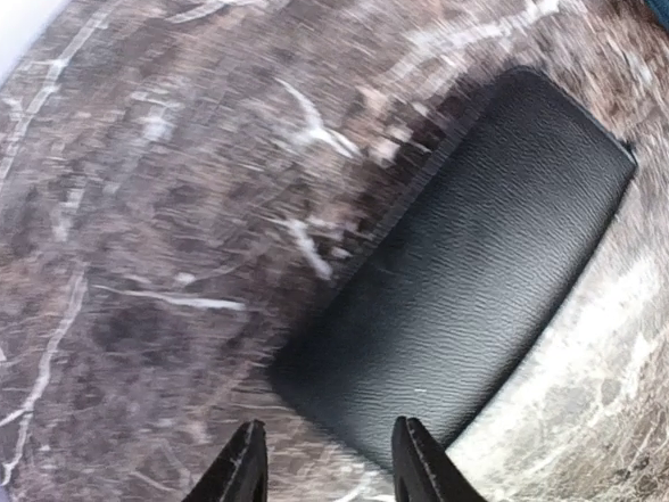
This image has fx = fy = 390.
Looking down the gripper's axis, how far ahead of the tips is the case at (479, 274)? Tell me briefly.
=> Roughly 8.8cm ahead of the tips.
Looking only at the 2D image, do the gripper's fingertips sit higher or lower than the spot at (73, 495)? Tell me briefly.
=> The gripper's fingertips are higher in the 2D image.
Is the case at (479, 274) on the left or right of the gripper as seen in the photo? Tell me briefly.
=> right
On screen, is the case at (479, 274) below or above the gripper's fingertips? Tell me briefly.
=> In the image, the case at (479, 274) is above the gripper's fingertips.
